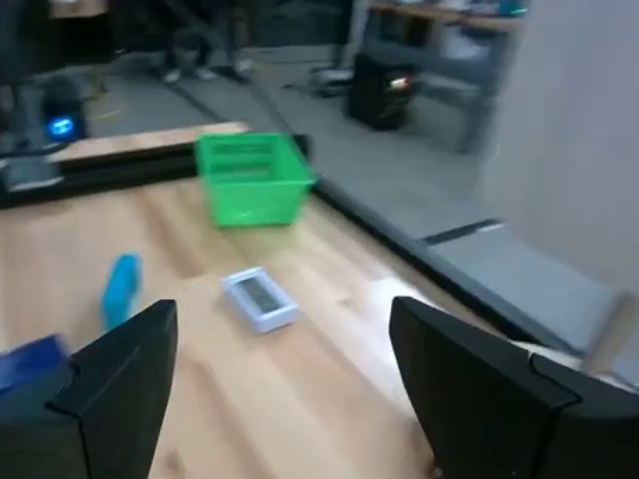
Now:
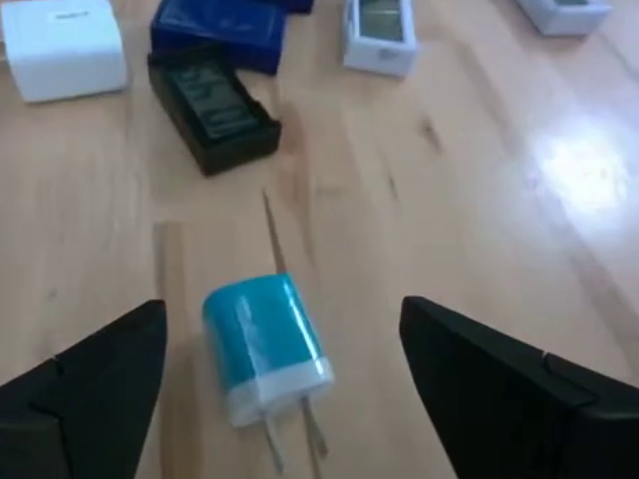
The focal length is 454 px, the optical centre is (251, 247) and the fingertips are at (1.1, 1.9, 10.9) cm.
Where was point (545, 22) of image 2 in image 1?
[254, 328]
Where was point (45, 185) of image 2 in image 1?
out of view
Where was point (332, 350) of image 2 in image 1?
out of view
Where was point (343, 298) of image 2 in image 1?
out of view
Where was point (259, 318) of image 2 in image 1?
out of view
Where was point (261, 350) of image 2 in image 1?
out of view
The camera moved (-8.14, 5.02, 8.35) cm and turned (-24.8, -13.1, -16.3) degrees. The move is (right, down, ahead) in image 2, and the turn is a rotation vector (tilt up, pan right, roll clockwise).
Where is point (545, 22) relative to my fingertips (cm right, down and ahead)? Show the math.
Same point in image 1: (254, 328)
Lens distortion: small
With the camera's turn undone = (254, 328) rotated by (24.8, 13.1, 16.3) degrees = (366, 143)
Disparity in x = 366 − 545 = -179 px
Pixels from centre = 366 − 251 = 115 px
Depth = (focal length × move right − pixels from centre × move ahead) ÷ disparity = (454 × (-8.14) − 115 × 8.35) ÷ (-179) = (-3695.56 − 960.25) ÷ (-179) = -4655.81 ÷ (-179) = 26.0 cm
Right of the camera ≈ 17.1 cm
Down from the camera ≈ -13.0 cm
Offset = (right, down, depth) − fingertips = (17.1, -13.0, 26.0) − (1.1, 1.9, 10.9) = (16.0, -14.9, 15.1) cm
Between the fingers? no
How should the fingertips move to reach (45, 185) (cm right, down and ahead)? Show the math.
Same point in image 1: out of view, so can't triangulate
Depth ≈ 17.8 cm
Right of the camera = (x − centre x) × depth ÷ focal length = (45 − 251) × 17.8 ÷ 454 = -8.1 cm
Down from the camera = (y − centre y) × depth ÷ focal length = (185 − 247) × 17.8 ÷ 454 = -2.4 cm
Offset = (right, down, depth) − fingertips = (-8.1, -2.4, 17.8) − (1.1, 1.9, 10.9) = (-9.2, -4.3, 6.9) cm
Between the fingers? no
